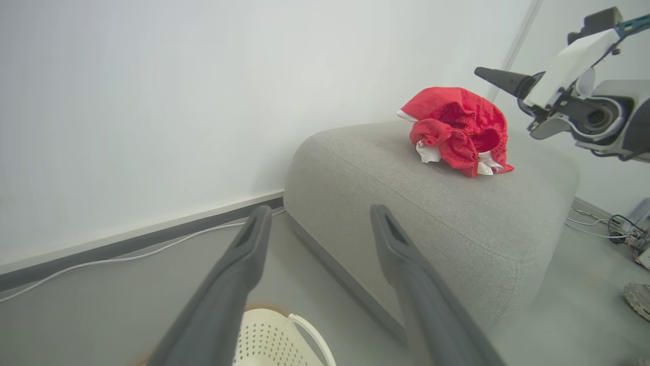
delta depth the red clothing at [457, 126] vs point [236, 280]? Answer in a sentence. The front-to-back separation from point [236, 280] back to the red clothing at [457, 126] is 0.406m.
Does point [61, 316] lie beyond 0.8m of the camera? no
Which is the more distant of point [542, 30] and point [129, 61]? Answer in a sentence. Of point [542, 30] and point [129, 61], the one farther from the camera is point [542, 30].
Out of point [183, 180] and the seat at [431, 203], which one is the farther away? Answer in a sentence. Comparing the seat at [431, 203] and point [183, 180], the more distant object is point [183, 180].
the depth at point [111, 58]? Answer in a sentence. Looking through the camera, point [111, 58] is about 0.424m away.
